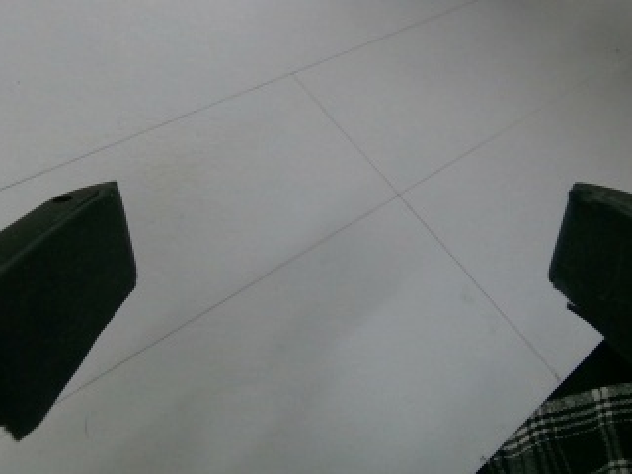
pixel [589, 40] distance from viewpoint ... 11.7 in
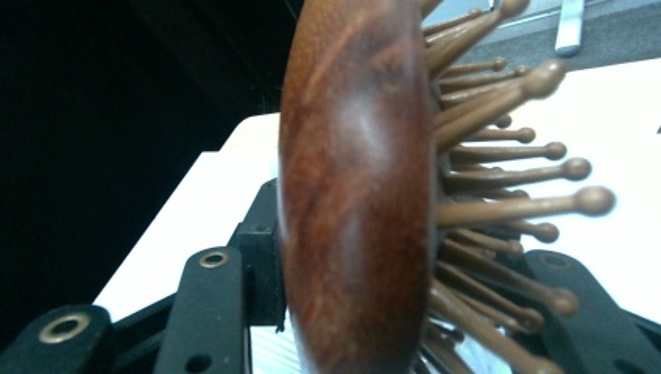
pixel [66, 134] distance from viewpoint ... 37.8 in
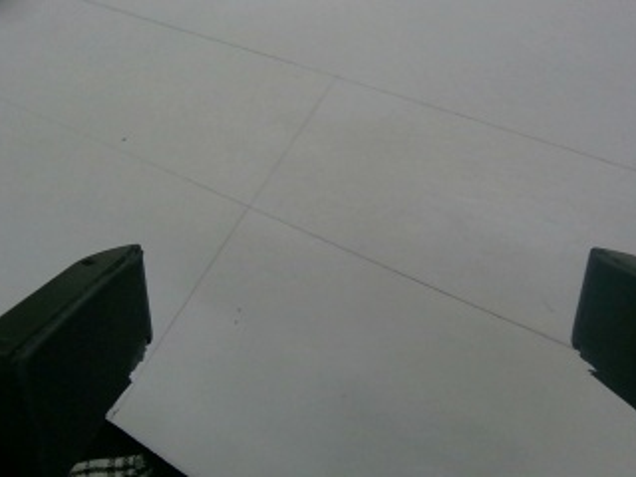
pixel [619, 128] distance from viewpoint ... 8.3 in
